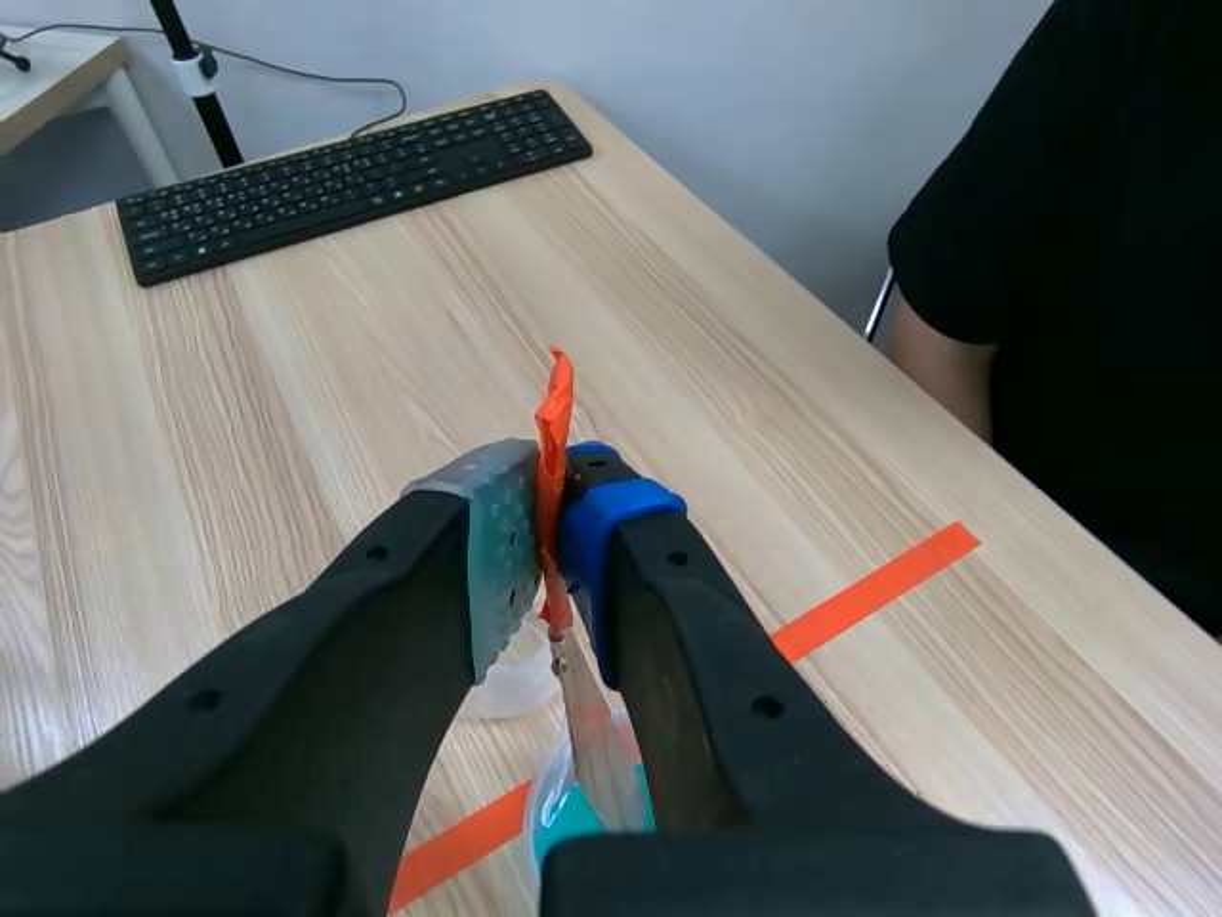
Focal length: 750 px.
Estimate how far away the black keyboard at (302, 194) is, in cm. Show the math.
True span: about 42.0 cm
Opposite edges: (126, 245), (568, 119)
Span in pixels = sqrt((568 - 126)^2 + (245 - 119)^2) = 460 px
Distance from the camera = focal length * true span / span in pixels = 750 * 42.0 / 460 = 68.5 cm
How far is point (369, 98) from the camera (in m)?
0.886
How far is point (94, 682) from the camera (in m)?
0.414
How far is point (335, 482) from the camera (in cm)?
49.8
